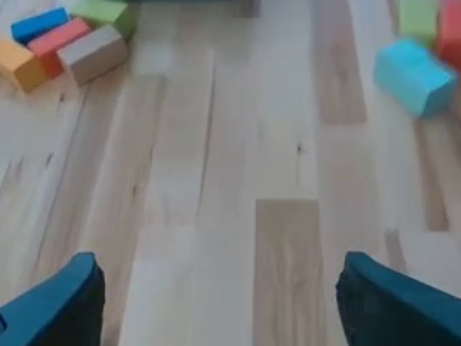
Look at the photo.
### To push the tan block at (94,55) off the farther of the photo's left and right edges, which side of it do I poke, left or right?
left

### If the blue block at (30,27) must leave the photo by the nearest side, which way does it travel, right or left?
left

### Which border of the frame, left or right, lies nearest the tan block at (94,55)?
left

### Does a leftward nudge carry the blue block at (30,27) away from the centre or toward the centre of the image?
away from the centre

